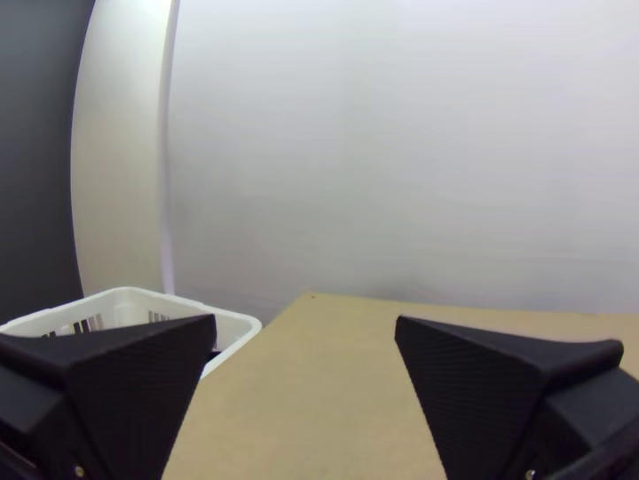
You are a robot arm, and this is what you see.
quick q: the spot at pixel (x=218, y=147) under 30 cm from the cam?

nope

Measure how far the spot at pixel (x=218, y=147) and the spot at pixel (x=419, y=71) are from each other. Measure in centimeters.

about 47.6 cm

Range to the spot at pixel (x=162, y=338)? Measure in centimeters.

about 6.8 cm

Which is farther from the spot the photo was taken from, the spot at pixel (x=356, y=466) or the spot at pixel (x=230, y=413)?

the spot at pixel (x=230, y=413)

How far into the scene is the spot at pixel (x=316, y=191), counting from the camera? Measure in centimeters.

about 62.4 cm

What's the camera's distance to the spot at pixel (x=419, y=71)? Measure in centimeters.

about 51.8 cm

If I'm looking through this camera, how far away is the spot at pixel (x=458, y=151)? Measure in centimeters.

about 52.7 cm

